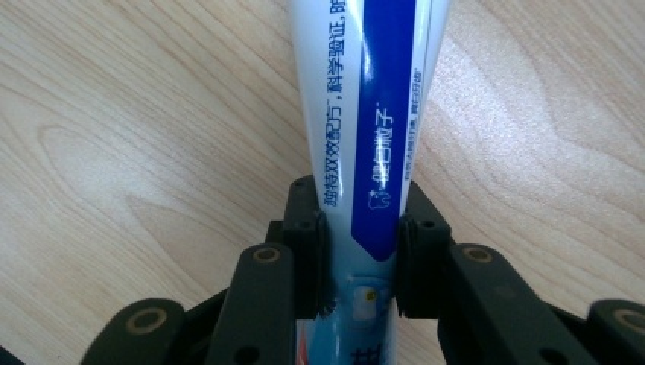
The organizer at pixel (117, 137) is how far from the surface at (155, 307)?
This photo doesn't show any organizer.

Where along the depth axis is the toothpaste tube, counting from the camera?
6.8 cm.

